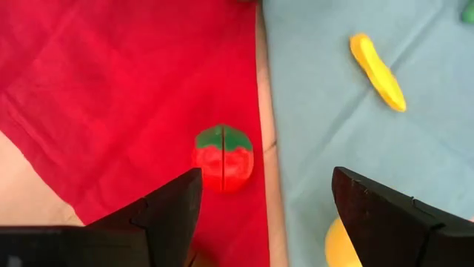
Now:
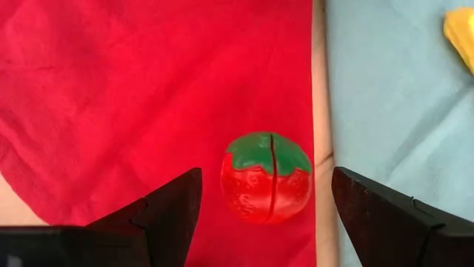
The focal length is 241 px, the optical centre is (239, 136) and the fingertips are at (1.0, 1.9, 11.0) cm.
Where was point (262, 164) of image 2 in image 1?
[216, 145]
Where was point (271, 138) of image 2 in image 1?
[222, 128]
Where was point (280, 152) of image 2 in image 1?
[229, 137]
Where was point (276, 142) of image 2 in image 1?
[226, 130]
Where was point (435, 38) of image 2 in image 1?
[344, 54]
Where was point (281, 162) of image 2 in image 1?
[227, 142]
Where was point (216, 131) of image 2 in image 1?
[190, 128]
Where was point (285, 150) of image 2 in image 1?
[233, 135]
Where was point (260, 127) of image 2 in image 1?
[221, 124]
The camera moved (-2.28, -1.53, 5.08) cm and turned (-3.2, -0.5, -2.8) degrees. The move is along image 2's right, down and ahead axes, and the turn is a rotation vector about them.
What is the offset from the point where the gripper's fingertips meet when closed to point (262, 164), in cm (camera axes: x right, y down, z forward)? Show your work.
Same point in image 1: (216, 145)
Lens distortion: small
Corrected for the turn = (216, 145) rotated by (3.2, 0.5, 2.8) degrees = (218, 130)
Shift in x = 218 − 262 = -44 px
Pixels from centre = 218 − 239 = -21 px
Depth = (focal length × move right − pixels from centre × move ahead) / shift = (241 × (-2.28) − (-21) × 5.08) / (-44) = (-549.48 − (-106.68)) / (-44) = -442.8 / (-44) = 10.1 cm
Right of the camera = (x − centre x) × depth / focal length = (262 − 239) × 10.1 / 241 = 1.0 cm
Down from the camera = (y − centre y) × depth / focal length = (164 − 136) × 10.1 / 241 = 1.2 cm
Offset = (right, down, depth) − fingertips = (1.0, 1.2, 10.1) − (1.0, 1.9, 11.0) = (0.0, -0.7, -0.9) cm
Would closing now pinch that exact spot? maybe
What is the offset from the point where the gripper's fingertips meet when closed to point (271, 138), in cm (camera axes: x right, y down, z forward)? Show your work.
Same point in image 1: (222, 128)
Lens distortion: small
Corrected for the turn = (222, 128) rotated by (3.2, 0.5, 2.8) degrees = (225, 114)
Shift in x = 225 − 271 = -46 px
Pixels from centre = 225 − 239 = -14 px
Depth = (focal length × move right − pixels from centre × move ahead) / shift = (241 × (-2.28) − (-14) × 5.08) / (-46) = (-549.48 − (-71.12)) / (-46) = -478.36 / (-46) = 10.4 cm
Right of the camera = (x − centre x) × depth / focal length = (271 − 239) × 10.4 / 241 = 1.4 cm
Down from the camera = (y − centre y) × depth / focal length = (138 − 136) × 10.4 / 241 = 0.1 cm
Offset = (right, down, depth) − fingertips = (1.4, 0.1, 10.4) − (1.0, 1.9, 11.0) = (0.4, -1.8, -0.6) cm
Would closing now pinch that exact spot? no
